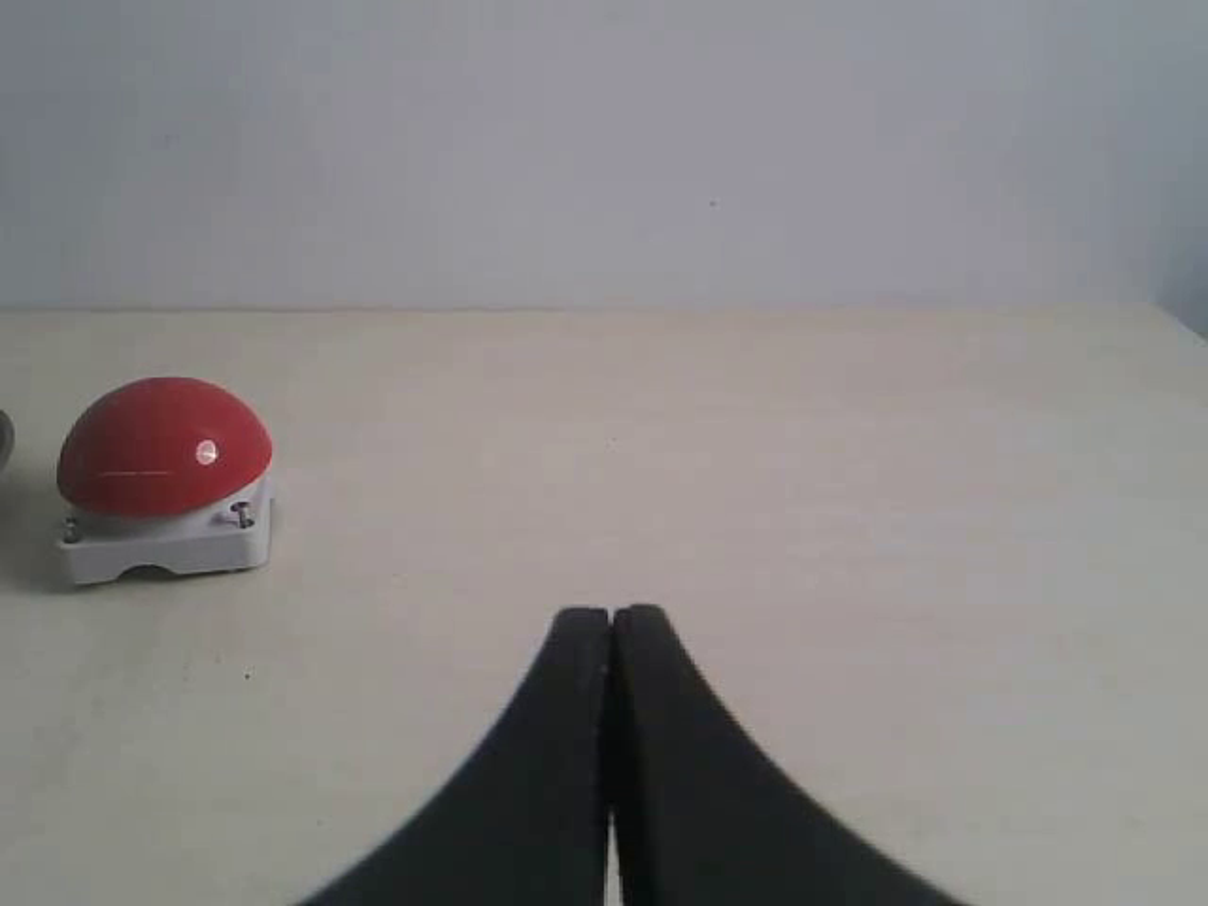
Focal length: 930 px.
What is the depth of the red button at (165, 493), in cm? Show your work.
Actual size: about 8.6 cm
Endpoints: (159, 377), (170, 573)
Apparent size = sqrt((170 - 159)^2 + (573 - 377)^2) = 196 px
Distance from the camera = focal length * actual size / apparent size = 930 * 8.6 / 196 = 40.8 cm
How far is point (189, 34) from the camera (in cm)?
57.5
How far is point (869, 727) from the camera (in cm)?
35.5
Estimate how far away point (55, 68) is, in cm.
58.4
